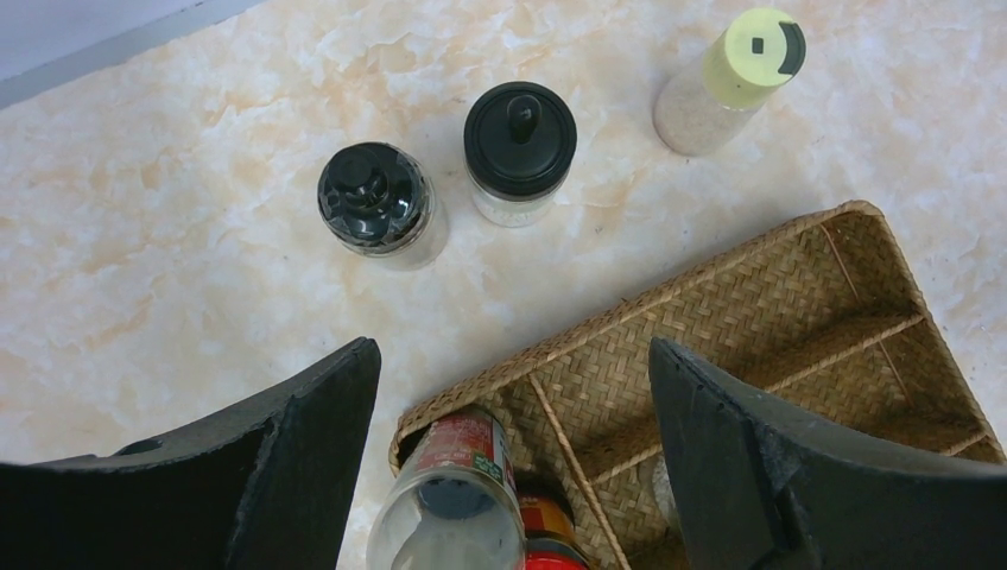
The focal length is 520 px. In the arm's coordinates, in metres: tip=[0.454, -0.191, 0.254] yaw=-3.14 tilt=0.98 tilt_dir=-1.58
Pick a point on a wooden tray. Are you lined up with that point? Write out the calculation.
Wooden tray: at (798, 309)
Spot straight below the gripper: (504, 347)
Error right in the picture ≈ 0.223 m
Error up in the picture ≈ 0.029 m
Picture right, in the arm's axes = (cos(yaw), sin(yaw)) = (cos(-3.14), sin(-3.14)) = (-1.000, -0.002)
Picture up, in the arm's axes = (-sin(yaw), cos(yaw)) = (0.002, -1.000)
Move = error right × picture right + error up × picture up = 0.223 × (-1.000, -0.002) + 0.029 × (0.002, -1.000) = (-0.223, -0.029) m
New position = tip + move = (0.454, -0.191) + (-0.223, -0.029) = (0.231, -0.220) m
Length of the move = √((-0.223)² + (-0.029)²) = 0.225 m
Lined up (within 0.02 m)? 0.225 ≥ 0.02, so no
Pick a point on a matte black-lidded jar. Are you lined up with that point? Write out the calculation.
Matte black-lidded jar: at (519, 125)
Spot straight below the gripper: (504, 347)
Error right in the picture ≈ 0.005 m
Error up in the picture ≈ 0.107 m
Picture right, in the arm's axes = (cos(yaw), sin(yaw)) = (cos(-3.14), sin(-3.14)) = (-1.000, -0.002)
Picture up, in the arm's axes = (-sin(yaw), cos(yaw)) = (0.002, -1.000)
Move = error right × picture right + error up × picture up = 0.005 × (-1.000, -0.002) + 0.107 × (0.002, -1.000) = (-0.005, -0.107) m
New position = tip + move = (0.454, -0.191) + (-0.005, -0.107) = (0.449, -0.298) m
Length of the move = √((-0.005)² + (-0.107)²) = 0.107 m
Lined up (within 0.02 m)? 0.107 ≥ 0.02, so no
